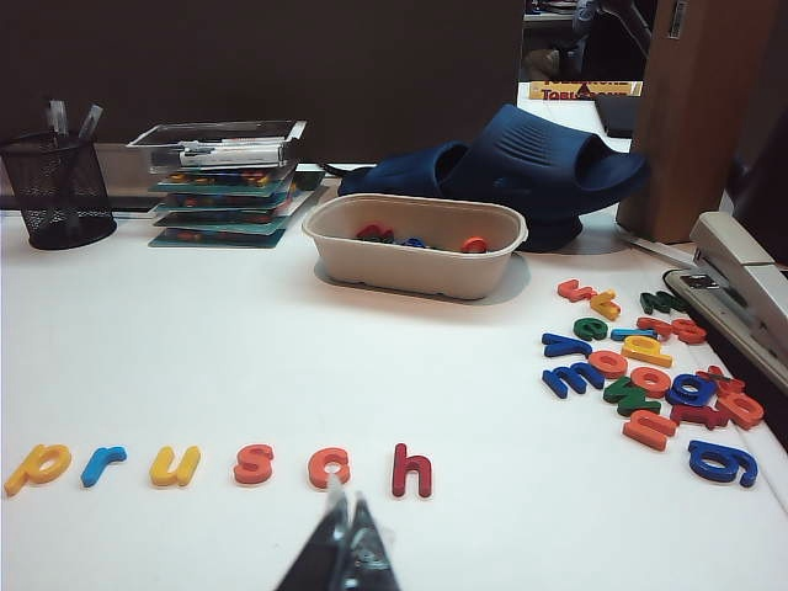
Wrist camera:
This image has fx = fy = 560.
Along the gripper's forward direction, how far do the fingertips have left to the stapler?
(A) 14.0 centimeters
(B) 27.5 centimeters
(B)
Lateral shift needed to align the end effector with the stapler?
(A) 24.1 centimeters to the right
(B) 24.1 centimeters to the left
(A)
